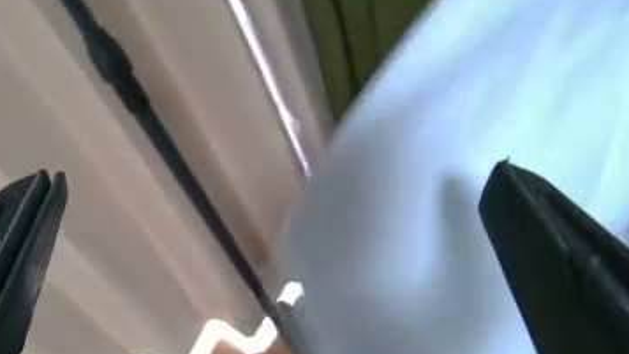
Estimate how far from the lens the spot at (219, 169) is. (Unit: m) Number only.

0.965

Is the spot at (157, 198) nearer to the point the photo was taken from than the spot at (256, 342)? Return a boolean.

True

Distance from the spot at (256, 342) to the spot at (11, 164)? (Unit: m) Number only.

0.675

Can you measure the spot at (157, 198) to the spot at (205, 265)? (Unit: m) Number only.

0.202

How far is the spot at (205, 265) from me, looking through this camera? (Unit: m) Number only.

1.058

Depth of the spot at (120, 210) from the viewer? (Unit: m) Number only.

0.928

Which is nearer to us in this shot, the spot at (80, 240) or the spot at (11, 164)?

spot at (11, 164)

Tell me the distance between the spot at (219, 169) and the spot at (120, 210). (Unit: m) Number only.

0.179

